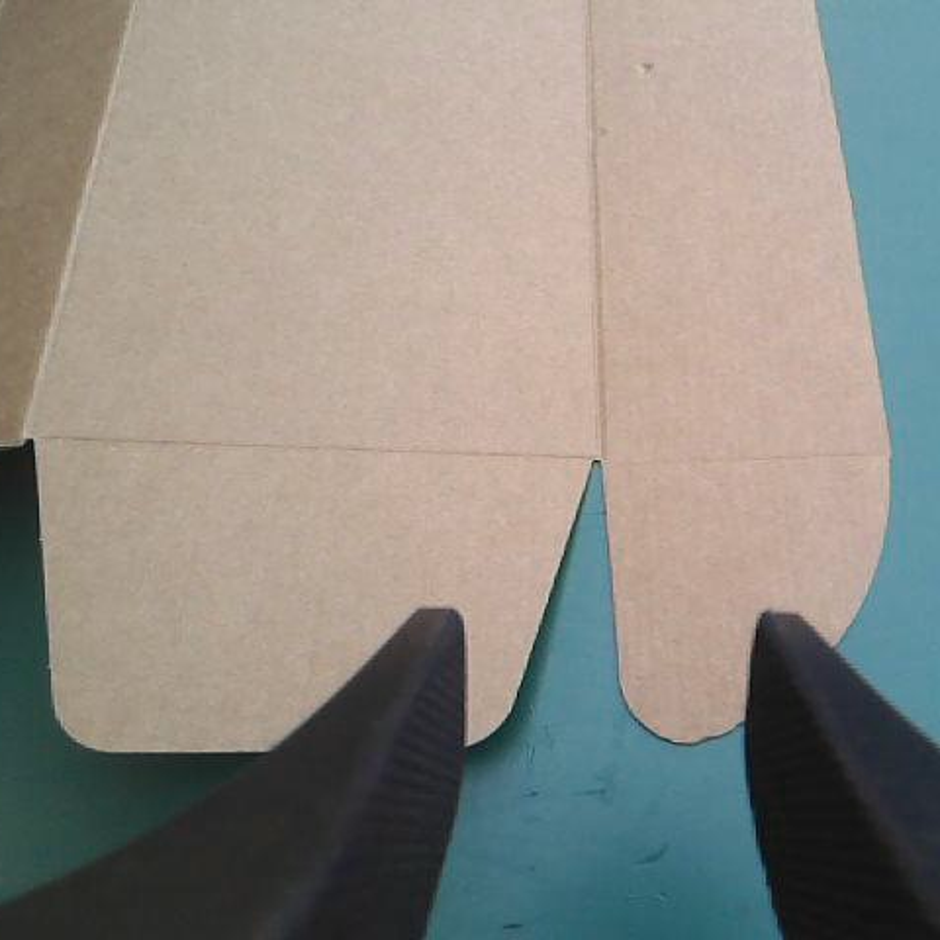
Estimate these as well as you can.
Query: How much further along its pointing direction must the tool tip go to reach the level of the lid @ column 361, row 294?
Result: Estimated 9.7 in.
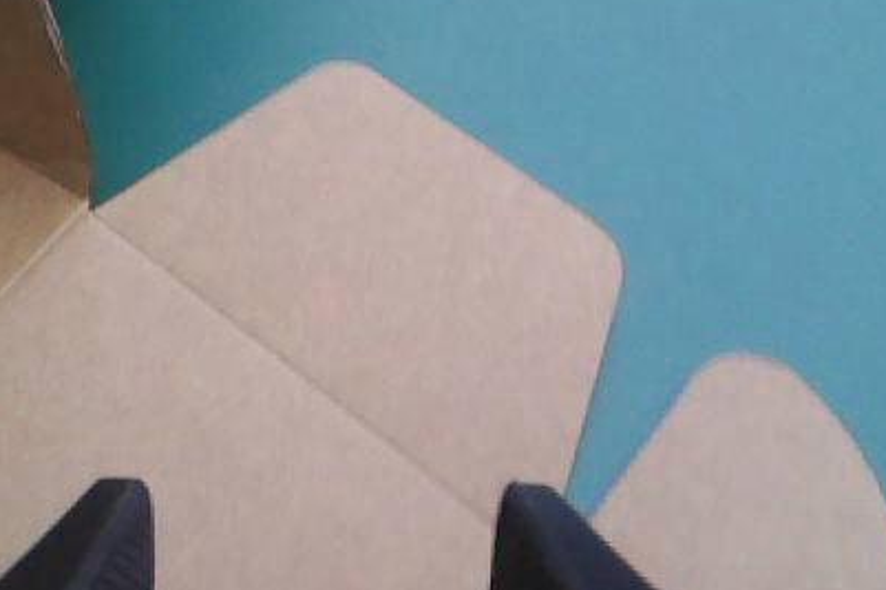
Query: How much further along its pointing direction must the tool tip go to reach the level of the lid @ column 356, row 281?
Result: Estimated 9.5 in.
